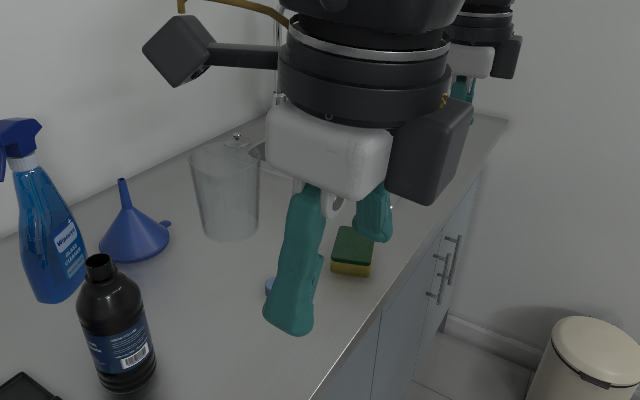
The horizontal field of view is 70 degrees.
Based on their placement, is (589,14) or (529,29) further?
(529,29)

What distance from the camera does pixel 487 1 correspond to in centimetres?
40.2

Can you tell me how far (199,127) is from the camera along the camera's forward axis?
1136 millimetres

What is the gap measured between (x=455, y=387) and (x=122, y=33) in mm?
1503

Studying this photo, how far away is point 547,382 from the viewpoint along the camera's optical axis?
138.6cm

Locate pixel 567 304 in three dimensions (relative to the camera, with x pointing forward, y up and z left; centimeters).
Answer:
(151.8, -34.7, -82.1)

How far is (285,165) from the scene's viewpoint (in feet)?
0.602

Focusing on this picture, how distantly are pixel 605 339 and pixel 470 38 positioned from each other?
1260 millimetres

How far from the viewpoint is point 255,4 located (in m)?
0.186

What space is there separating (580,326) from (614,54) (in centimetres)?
77.6

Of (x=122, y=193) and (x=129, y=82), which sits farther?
(x=129, y=82)

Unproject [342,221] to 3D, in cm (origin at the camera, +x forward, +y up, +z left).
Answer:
(87.0, -4.1, -4.3)

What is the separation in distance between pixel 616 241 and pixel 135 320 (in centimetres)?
137.2

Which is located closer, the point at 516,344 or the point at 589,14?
the point at 589,14

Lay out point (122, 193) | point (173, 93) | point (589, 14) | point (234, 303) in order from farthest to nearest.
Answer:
1. point (589, 14)
2. point (173, 93)
3. point (122, 193)
4. point (234, 303)

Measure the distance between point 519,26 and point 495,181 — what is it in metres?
0.469

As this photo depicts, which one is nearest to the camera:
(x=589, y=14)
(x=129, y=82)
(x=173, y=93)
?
(x=129, y=82)

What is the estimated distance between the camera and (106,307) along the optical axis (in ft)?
1.549

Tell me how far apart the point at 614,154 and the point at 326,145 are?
135.6 centimetres

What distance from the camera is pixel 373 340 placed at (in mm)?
888

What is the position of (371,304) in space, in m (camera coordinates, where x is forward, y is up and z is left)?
(0.681, -0.156, -0.077)

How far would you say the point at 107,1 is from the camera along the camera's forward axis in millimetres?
837

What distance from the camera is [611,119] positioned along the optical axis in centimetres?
122.2
